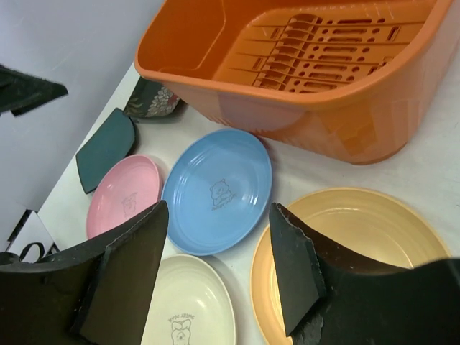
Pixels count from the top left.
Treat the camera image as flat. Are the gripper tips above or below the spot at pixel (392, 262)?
Above
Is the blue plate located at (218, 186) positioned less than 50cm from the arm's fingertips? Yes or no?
Yes
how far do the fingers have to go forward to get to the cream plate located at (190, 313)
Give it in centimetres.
1.4cm
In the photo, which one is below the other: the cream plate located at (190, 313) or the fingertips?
The cream plate located at (190, 313)
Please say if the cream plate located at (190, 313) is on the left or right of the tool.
Left
